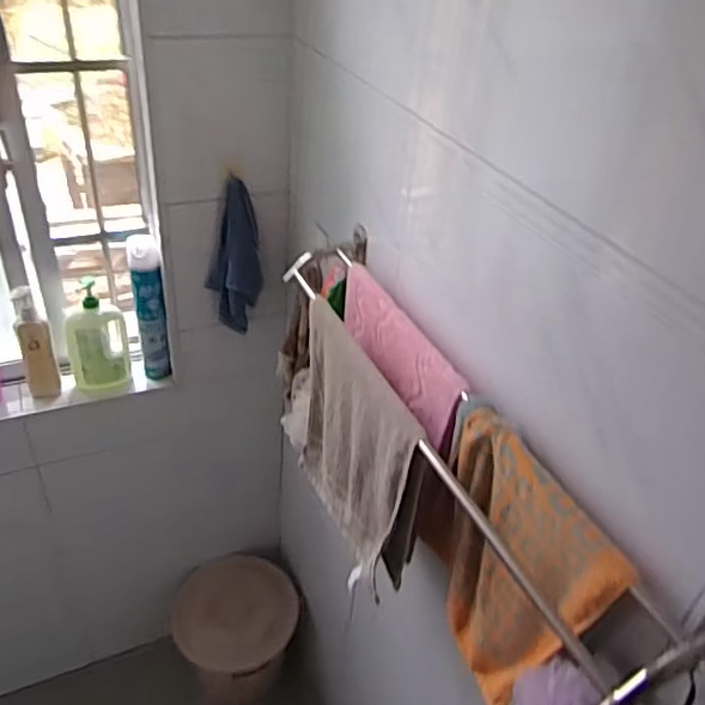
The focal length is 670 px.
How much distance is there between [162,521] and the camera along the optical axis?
1.843 metres

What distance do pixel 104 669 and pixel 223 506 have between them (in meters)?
0.526

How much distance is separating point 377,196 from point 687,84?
0.589 m

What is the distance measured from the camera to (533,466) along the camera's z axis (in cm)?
73.0

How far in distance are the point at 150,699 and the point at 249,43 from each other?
66.63 inches

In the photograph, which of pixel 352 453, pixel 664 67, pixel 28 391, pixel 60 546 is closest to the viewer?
pixel 664 67

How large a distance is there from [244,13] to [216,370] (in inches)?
31.76

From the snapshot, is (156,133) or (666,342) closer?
(666,342)

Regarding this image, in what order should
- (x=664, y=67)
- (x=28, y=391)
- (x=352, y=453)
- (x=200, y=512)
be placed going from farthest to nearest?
(x=200, y=512) > (x=28, y=391) > (x=352, y=453) > (x=664, y=67)

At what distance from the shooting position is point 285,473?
197.8cm

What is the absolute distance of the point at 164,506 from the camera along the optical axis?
183.1cm

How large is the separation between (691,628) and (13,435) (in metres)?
1.448

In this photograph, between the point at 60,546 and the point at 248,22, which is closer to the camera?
the point at 248,22

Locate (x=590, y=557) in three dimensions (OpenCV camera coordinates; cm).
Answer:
(23.4, 20.1, 66.0)

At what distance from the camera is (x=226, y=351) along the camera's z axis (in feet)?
5.387

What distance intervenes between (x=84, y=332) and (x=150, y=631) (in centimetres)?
92.8

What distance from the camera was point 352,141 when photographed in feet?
3.657

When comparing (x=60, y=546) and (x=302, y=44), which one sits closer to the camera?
(x=302, y=44)

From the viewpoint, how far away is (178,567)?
1897 mm

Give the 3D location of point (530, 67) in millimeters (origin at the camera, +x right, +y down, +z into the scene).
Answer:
(187, -299, 704)

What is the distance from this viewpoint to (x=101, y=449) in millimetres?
1688

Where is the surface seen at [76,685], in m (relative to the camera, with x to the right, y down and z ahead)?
(-0.734, 0.883, 1.795)

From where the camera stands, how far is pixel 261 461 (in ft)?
6.136
